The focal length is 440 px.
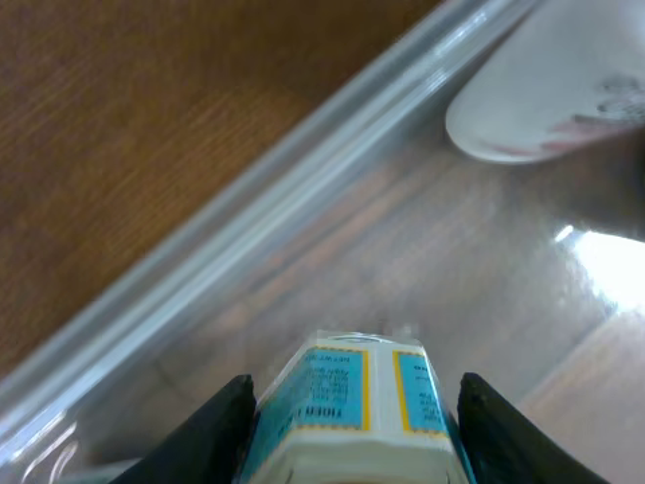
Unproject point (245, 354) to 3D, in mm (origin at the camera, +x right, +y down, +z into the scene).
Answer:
(-29, 42, 168)

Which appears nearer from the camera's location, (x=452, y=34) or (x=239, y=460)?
(x=239, y=460)

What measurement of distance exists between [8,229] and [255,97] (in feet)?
0.33

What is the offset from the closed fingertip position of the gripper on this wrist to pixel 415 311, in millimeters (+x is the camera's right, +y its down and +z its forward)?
(29, -7, 73)

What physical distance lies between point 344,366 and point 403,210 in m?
0.10

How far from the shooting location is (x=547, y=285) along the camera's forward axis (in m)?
0.17

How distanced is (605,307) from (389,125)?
11.5cm

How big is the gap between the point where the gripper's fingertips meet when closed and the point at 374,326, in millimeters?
74

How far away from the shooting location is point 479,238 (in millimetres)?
166

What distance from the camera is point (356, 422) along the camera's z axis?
0.226ft

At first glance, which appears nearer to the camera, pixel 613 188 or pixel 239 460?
pixel 239 460

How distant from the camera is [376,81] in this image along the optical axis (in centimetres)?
16.2

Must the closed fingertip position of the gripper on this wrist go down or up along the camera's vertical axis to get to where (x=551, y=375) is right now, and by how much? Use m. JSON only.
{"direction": "down", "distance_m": 0.021}

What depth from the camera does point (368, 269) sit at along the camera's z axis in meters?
0.17

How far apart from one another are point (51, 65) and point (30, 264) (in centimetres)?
7.2

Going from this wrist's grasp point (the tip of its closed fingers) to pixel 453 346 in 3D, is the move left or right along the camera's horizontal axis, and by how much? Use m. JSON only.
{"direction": "right", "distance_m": 0.044}

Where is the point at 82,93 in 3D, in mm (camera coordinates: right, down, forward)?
(-86, -53, 164)

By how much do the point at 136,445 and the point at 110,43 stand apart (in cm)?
14.9

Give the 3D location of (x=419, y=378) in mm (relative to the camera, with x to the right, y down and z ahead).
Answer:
(18, 25, 80)

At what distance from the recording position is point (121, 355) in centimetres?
16.9

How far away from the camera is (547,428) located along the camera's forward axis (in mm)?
171

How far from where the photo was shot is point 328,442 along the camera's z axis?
66 millimetres

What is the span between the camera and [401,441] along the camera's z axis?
0.217ft

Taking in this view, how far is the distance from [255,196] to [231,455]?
0.337 ft

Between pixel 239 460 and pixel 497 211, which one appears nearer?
pixel 239 460
